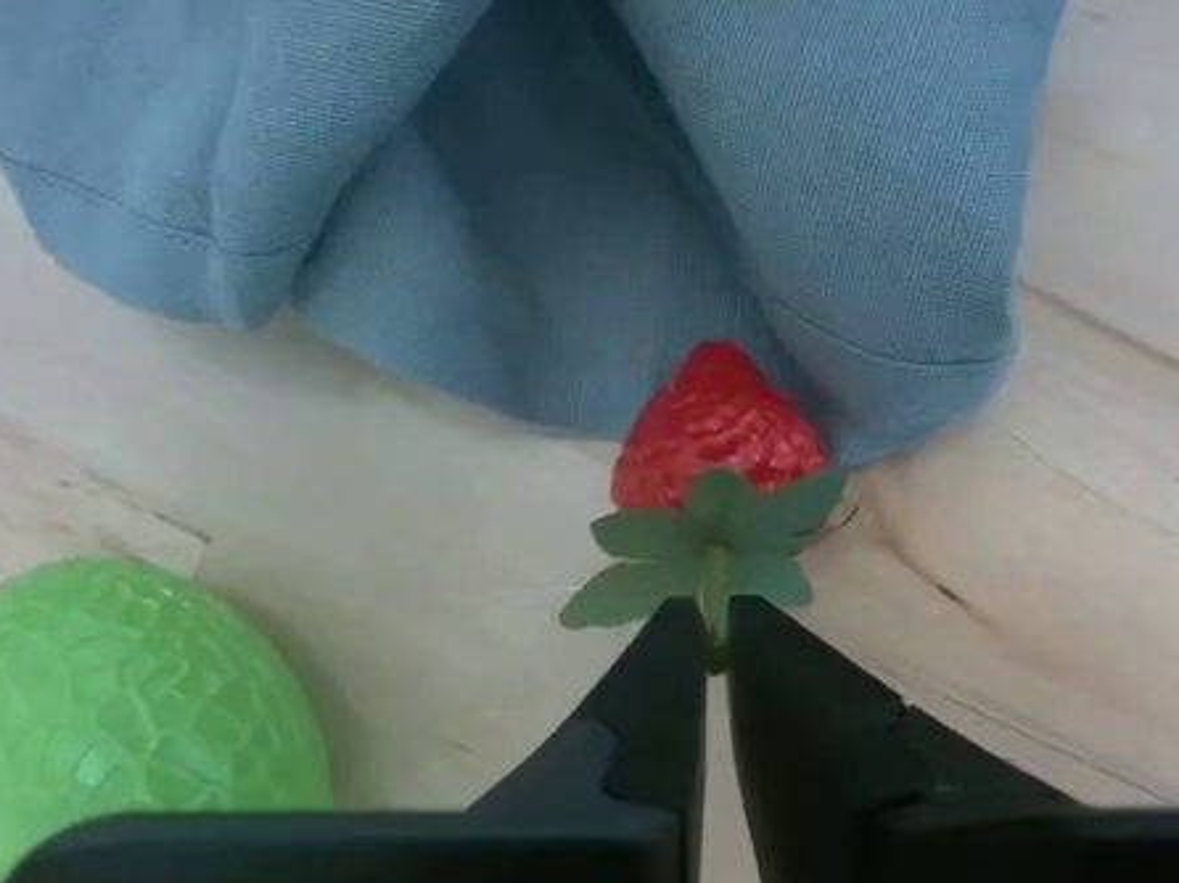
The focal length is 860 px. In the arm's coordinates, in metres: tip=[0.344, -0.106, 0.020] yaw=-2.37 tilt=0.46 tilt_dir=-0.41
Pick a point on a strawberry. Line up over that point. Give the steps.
Strawberry: at (707, 434)
Going straight down, the gripper lands at: (733, 607)
Gap right in the picture: about -0.001 m
Gap up in the picture: about 0.026 m
Picture right, in the arm's axes = (cos(yaw), sin(yaw)) = (cos(-2.37), sin(-2.37)) = (-0.717, -0.697)
Picture up, in the arm's axes = (-sin(yaw), cos(yaw)) = (0.697, -0.717)
Move = gap right * picture right + gap up * picture up = -0.001 * (-0.717, -0.697) + 0.026 * (0.697, -0.717) = (0.019, -0.018) m
Goal = tip + move = (0.344, -0.106) + (0.019, -0.018) = (0.363, -0.124) m
Distance to move = sqrt(0.019^2 + (-0.018)^2) = 0.026 m
Lined up to begin with (within 0.02 m)? 0.026 >= 0.02, so no
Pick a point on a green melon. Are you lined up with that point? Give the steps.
Green melon: at (117, 715)
Going straight down, the gripper lands at: (733, 607)
Gap right in the picture: about -0.078 m
Gap up in the picture: about -0.012 m
Picture right, in the arm's axes = (cos(yaw), sin(yaw)) = (cos(-2.37), sin(-2.37)) = (-0.717, -0.697)
Picture up, in the arm's axes = (-sin(yaw), cos(yaw)) = (0.697, -0.717)
Move = gap right * picture right + gap up * picture up = -0.078 * (-0.717, -0.697) + (-0.012) * (0.697, -0.717) = (0.048, 0.063) m
Goal = tip + move = (0.344, -0.106) + (0.048, 0.063) = (0.392, -0.043) m
Distance to move = sqrt(0.048^2 + 0.063^2) = 0.079 m
Lined up (within 0.02 m)? 0.079 >= 0.02, so no
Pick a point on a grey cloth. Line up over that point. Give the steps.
Grey cloth: at (574, 183)
Going straight down, the gripper lands at: (733, 607)
Gap right in the picture: about -0.026 m
Gap up in the picture: about 0.071 m
Picture right, in the arm's axes = (cos(yaw), sin(yaw)) = (cos(-2.37), sin(-2.37)) = (-0.717, -0.697)
Picture up, in the arm's axes = (-sin(yaw), cos(yaw)) = (0.697, -0.717)
Move = gap right * picture right + gap up * picture up = -0.026 * (-0.717, -0.697) + 0.071 * (0.697, -0.717) = (0.068, -0.033) m
Goal = tip + move = (0.344, -0.106) + (0.068, -0.033) = (0.412, -0.139) m
Distance to move = sqrt(0.068^2 + (-0.033)^2) = 0.076 m
Lined up to begin with (within 0.02 m)? 0.076 >= 0.02, so no
